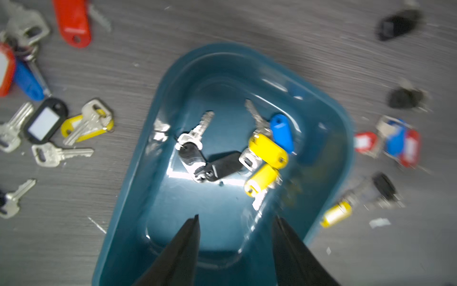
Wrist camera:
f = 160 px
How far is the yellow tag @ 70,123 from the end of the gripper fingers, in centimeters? The fingertips are 18.1 cm from the yellow tag @ 70,123.
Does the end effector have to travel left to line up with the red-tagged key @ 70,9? yes
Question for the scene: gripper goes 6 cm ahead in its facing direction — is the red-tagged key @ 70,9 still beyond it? yes
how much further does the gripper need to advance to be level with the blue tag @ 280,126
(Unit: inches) Roughly 4.0 in ahead of the tips.
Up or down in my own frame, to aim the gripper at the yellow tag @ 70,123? In the gripper frame, pointing straight at the yellow tag @ 70,123 requires the gripper to move up.
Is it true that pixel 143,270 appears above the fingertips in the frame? No.
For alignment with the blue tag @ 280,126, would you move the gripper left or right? That's right.
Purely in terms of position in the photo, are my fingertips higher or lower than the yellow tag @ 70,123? The fingertips are lower in the photo.
